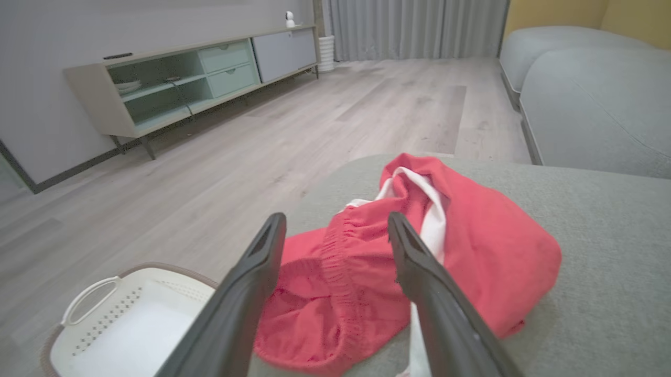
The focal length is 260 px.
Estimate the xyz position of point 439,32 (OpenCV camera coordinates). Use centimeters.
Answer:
(121.2, -196.3, 294.6)

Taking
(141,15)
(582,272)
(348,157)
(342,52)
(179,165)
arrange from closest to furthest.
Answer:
(582,272) → (348,157) → (179,165) → (141,15) → (342,52)

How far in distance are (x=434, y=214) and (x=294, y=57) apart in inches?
99.20

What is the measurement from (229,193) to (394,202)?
0.97m

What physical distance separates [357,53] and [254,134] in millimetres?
2588

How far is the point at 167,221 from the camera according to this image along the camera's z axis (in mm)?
926

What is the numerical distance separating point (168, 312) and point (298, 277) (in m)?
0.50

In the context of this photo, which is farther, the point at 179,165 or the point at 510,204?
the point at 179,165

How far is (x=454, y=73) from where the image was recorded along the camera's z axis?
93.24 inches

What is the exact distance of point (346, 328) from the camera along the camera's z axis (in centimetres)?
15.4

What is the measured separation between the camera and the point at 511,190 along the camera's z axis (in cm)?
26.5

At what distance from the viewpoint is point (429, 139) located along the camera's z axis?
1.25 metres

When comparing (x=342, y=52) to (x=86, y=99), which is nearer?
(x=86, y=99)

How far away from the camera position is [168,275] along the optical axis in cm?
52.8

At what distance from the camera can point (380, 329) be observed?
15.7 centimetres

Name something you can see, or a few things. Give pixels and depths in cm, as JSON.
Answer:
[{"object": "waistband", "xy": [338, 251], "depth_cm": 16.4}]

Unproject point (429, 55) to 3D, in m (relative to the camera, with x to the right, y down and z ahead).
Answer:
(1.156, -1.783, 3.113)

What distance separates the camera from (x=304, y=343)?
0.15 m
